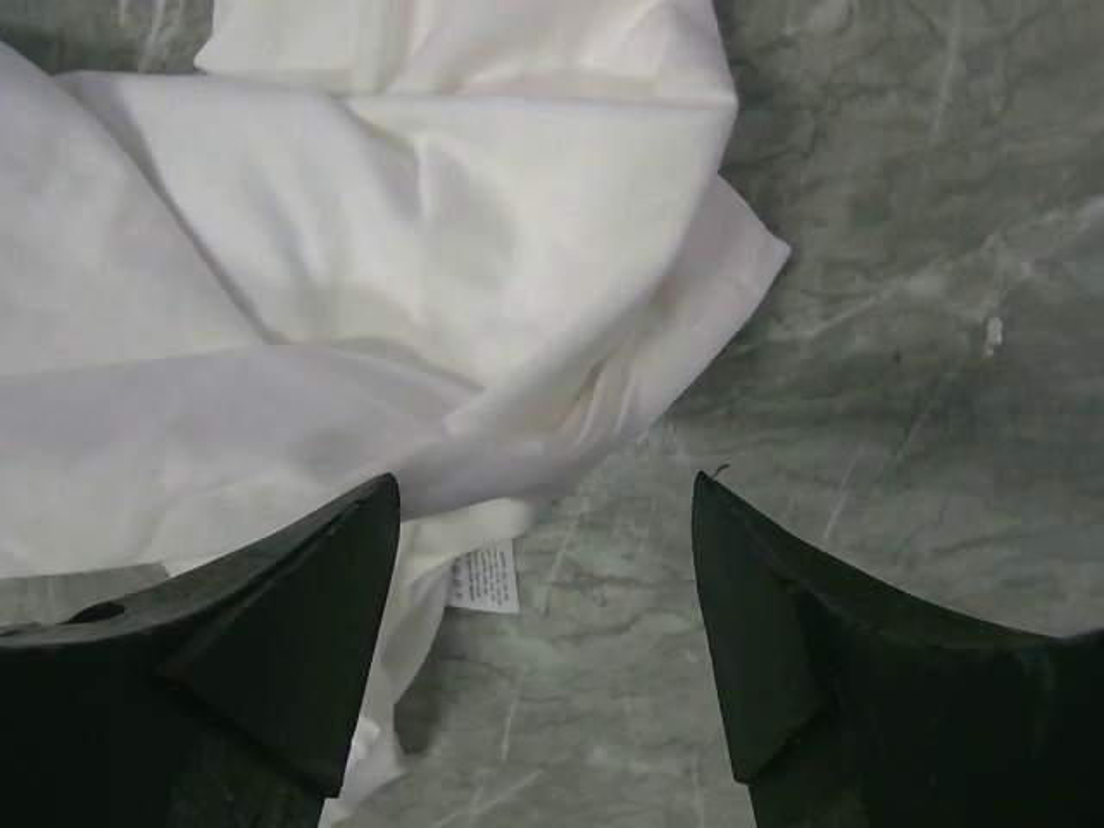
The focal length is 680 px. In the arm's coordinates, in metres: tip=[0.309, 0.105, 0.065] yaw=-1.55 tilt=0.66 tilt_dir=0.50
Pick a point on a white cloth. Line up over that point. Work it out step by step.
White cloth: pixel (432, 242)
Going straight down, the gripper lands at: (547, 488)
Offset right in the image ~ -0.038 m
Offset up in the image ~ 0.052 m
Image right, in the arm's axes = (cos(yaw), sin(yaw)) = (cos(-1.55), sin(-1.55)) = (0.021, -1.000)
Image up, in the arm's axes = (-sin(yaw), cos(yaw)) = (1.000, 0.021)
Move = offset right * image right + offset up * image up = -0.038 * (0.021, -1.000) + 0.052 * (1.000, 0.021) = (0.051, 0.039) m
New position = tip + move = (0.309, 0.105) + (0.051, 0.039) = (0.360, 0.144) m
Distance to move = sqrt(0.051**2 + 0.039**2) = 0.064 m
Lined up to begin with (within 0.02 m)? 0.064 >= 0.02, so no
